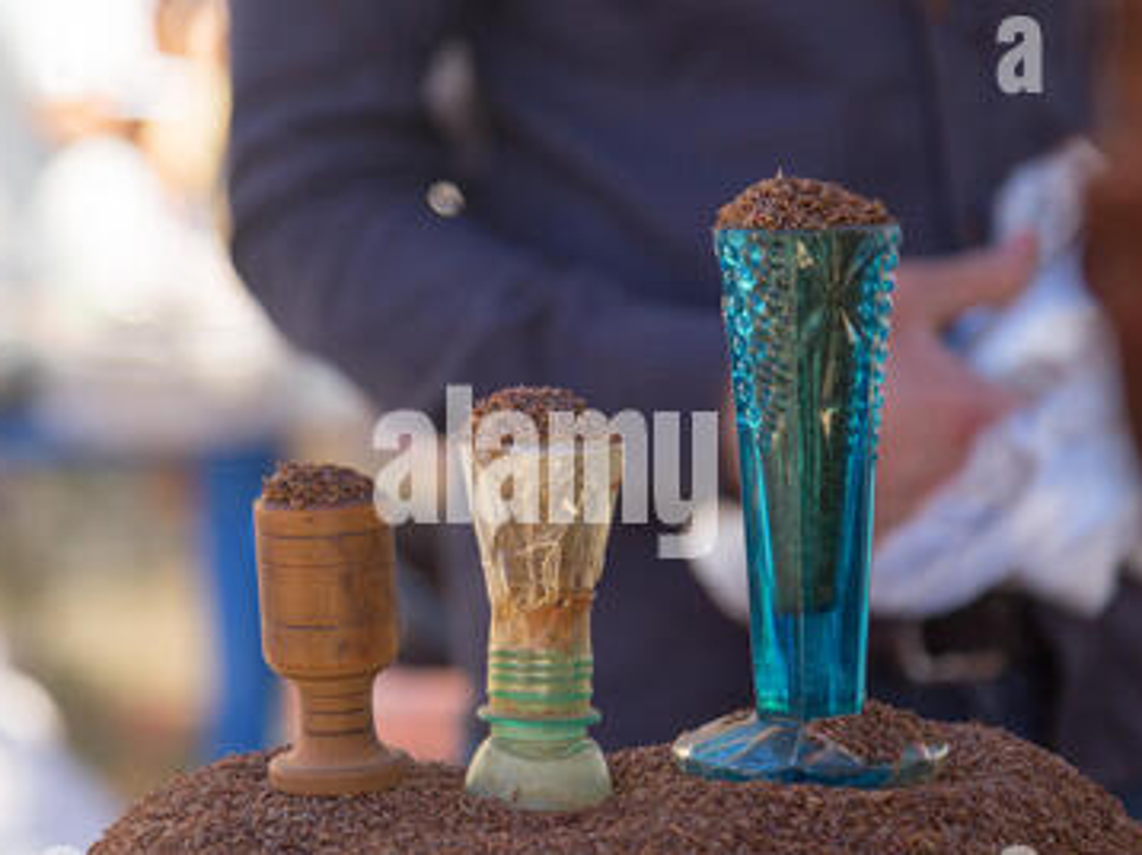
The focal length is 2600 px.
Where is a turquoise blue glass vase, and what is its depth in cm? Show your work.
Location: (805, 492)
Endpoints: (799, 780), (811, 231)
Size in the image = √((811 − 799)² + (780 − 231)²) = 549 px
Physical size ≈ 18.8 cm
Depth = focal length × physical size ÷ size in the image = 2600 × 18.8 ÷ 549 = 89.0 cm
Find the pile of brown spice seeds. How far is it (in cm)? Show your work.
Location: (799, 205)
Endpoints: (722, 208), (885, 208)
Size in the image = 885 − 722 = 163 px
Physical size ≈ 5.5 cm
Depth = focal length × physical size ÷ size in the image = 2600 × 5.5 ÷ 163 = 87.7 cm
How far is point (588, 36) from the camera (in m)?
1.21
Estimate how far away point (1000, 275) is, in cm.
107.2
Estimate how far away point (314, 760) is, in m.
0.92
